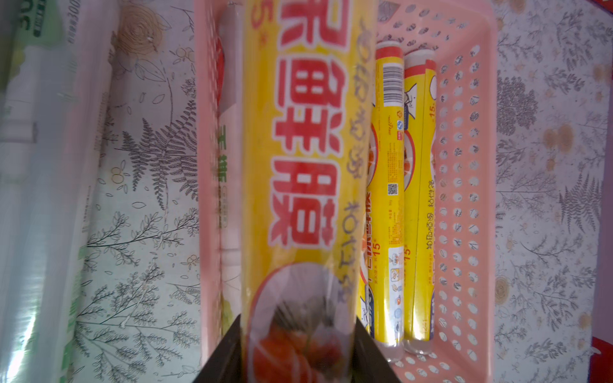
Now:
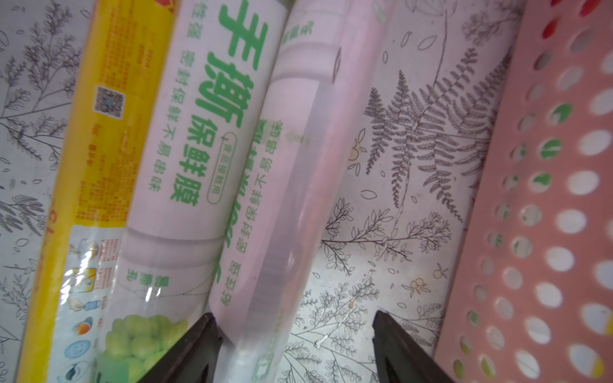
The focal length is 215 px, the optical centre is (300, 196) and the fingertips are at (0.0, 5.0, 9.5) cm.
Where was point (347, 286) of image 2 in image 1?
[137, 274]
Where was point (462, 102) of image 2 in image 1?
[193, 134]
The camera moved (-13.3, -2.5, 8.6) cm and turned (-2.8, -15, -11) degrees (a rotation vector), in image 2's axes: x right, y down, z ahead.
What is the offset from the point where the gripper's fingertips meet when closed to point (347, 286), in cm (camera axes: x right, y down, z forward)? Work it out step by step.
In image 1: (137, 274)
Lens distortion: small
Corrected for the turn = (137, 274) rotated by (2.8, 15, 11) degrees = (205, 230)
Shift in x = 205 - 347 = -142 px
Pixels from centre = 205 - 300 = -95 px
Depth = (focal length · move right - pixels from centre · move ahead) / shift = (215 · (-13.3) - (-95) · 8.6) / (-142) = (-2859.5 - (-817)) / (-142) = -2042.5 / (-142) = 14.4 cm
Right of the camera ≈ 3.2 cm
Down from the camera ≈ 5.6 cm
From the fingertips = (right, down, depth) - fingertips = (3.2, 5.6, 14.4) - (0.0, 5.0, 9.5) = (3.2, 0.6, 4.9) cm
Is that point where the fingertips would close? no
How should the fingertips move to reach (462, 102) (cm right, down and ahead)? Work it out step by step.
In image 1: (193, 134)
Lens distortion: small
Corrected for the turn = (193, 134) rotated by (2.8, 15, 11) degrees = (268, 115)
Shift in x = 268 - 462 = -194 px
Pixels from centre = 268 - 300 = -32 px
Depth = (focal length · move right - pixels from centre · move ahead) / shift = (215 · (-13.3) - (-32) · 8.6) / (-194) = (-2859.5 - (-275.2)) / (-194) = -2584.3 / (-194) = 13.3 cm
Right of the camera ≈ 10.1 cm
Down from the camera ≈ -5.5 cm
From the fingertips = (right, down, depth) - fingertips = (10.1, -5.5, 13.3) - (0.0, 5.0, 9.5) = (10.1, -10.5, 3.8) cm
Is that point where the fingertips would close? no
